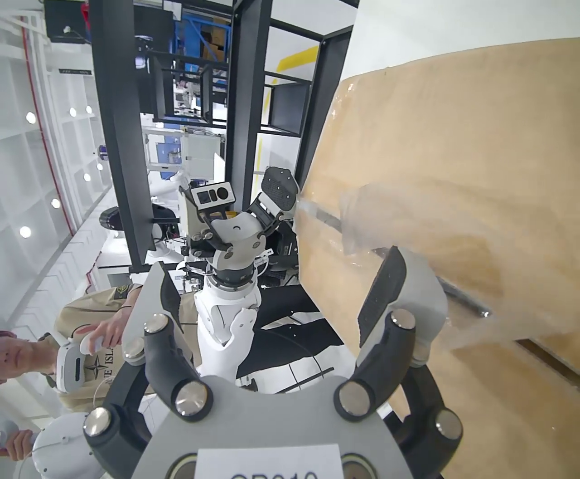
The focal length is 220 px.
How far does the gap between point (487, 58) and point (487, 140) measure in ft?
0.137

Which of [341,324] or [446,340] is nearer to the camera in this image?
[446,340]

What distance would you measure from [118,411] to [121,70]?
2.429ft

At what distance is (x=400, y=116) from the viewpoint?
0.148 metres

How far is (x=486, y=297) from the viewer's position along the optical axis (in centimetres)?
10.7

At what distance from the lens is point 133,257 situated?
0.635 metres

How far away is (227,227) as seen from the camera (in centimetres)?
25.9

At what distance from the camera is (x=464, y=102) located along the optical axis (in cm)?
11.1

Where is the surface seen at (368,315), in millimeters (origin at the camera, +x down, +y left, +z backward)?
(30, -33, -89)

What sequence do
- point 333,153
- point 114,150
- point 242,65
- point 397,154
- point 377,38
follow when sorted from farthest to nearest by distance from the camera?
point 242,65 → point 114,150 → point 377,38 → point 333,153 → point 397,154

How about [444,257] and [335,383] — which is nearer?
[335,383]

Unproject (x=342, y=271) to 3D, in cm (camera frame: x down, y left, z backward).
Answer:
(3.1, -5.4, -21.6)

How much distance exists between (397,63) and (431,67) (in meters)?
0.277

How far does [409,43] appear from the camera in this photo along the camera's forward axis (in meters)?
0.299

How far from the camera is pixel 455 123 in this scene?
11.7cm

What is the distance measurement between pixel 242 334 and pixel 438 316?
1.131 feet

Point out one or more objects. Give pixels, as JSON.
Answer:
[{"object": "clear tape", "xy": [384, 212]}]

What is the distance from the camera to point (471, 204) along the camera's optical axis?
115 millimetres
